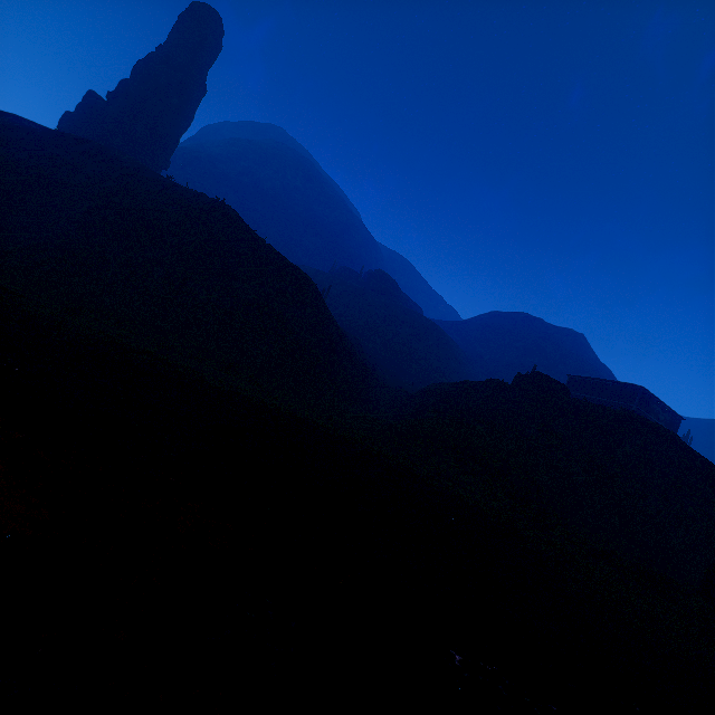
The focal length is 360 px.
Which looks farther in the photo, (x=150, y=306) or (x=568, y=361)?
(x=568, y=361)

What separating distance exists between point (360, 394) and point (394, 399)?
6856 millimetres

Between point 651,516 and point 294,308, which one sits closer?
point 651,516

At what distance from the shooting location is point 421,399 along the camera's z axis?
3312 cm

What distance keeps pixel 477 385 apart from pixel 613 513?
46.5 feet

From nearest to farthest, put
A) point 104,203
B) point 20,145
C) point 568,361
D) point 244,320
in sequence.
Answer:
point 244,320
point 104,203
point 20,145
point 568,361

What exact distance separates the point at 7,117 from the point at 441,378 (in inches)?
2341

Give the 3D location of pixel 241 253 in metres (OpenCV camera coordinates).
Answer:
(-9.75, -8.81, 30.14)

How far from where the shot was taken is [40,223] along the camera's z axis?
24703mm

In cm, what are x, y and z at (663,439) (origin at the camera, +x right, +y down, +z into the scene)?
(1982, 533, 2319)

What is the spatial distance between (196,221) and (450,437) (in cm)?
2543

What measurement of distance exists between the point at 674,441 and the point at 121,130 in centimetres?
6524

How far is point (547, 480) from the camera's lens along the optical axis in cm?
1916

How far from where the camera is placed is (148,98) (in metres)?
47.1

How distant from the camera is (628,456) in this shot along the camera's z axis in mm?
22172

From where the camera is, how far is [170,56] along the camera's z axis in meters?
48.9

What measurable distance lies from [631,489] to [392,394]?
21577mm

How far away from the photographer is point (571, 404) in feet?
86.9

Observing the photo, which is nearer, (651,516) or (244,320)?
(651,516)

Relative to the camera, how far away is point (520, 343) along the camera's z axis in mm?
79625

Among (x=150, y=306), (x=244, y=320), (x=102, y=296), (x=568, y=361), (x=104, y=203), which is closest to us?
(x=102, y=296)

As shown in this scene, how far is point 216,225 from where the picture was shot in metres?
31.5

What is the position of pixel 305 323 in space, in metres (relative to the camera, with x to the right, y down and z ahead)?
(-4.08, -2.67, 28.05)
